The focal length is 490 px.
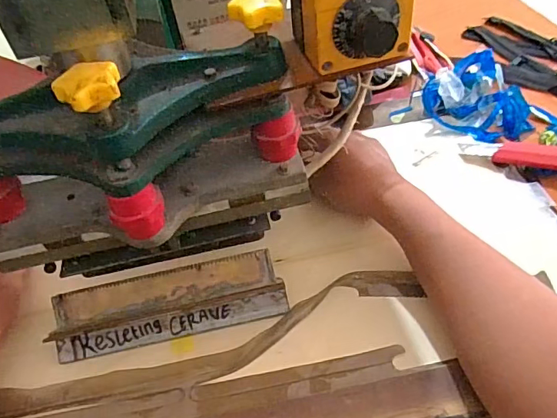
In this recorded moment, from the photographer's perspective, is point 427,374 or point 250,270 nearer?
point 427,374

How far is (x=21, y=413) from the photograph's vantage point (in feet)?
1.296

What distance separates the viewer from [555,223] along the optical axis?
477 millimetres

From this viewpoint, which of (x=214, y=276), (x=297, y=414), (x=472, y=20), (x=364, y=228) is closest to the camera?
(x=297, y=414)

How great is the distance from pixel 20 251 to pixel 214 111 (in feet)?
0.644

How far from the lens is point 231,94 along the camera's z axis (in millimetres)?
343

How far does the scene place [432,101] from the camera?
0.602 m

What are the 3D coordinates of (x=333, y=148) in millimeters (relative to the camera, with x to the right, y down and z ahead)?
(49, -54, 436)

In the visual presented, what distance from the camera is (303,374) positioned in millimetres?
394

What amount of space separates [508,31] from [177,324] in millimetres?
645

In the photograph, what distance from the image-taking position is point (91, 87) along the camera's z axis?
10.59 inches

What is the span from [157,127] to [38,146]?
3.41 inches

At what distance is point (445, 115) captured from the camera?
0.603 metres

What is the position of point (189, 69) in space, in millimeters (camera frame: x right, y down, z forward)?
(-62, -97, 338)

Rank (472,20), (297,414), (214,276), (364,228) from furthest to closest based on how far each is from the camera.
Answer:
(472,20), (364,228), (214,276), (297,414)

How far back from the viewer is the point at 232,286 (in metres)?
0.431

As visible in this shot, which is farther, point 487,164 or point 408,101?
point 408,101

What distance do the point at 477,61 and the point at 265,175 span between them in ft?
1.247

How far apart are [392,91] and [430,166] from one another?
0.146 m

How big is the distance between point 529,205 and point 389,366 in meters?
0.236

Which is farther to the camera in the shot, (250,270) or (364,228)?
(364,228)

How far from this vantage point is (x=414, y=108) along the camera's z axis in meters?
0.619

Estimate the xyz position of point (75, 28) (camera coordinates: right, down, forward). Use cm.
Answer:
(-11.9, -10.6, 28.5)
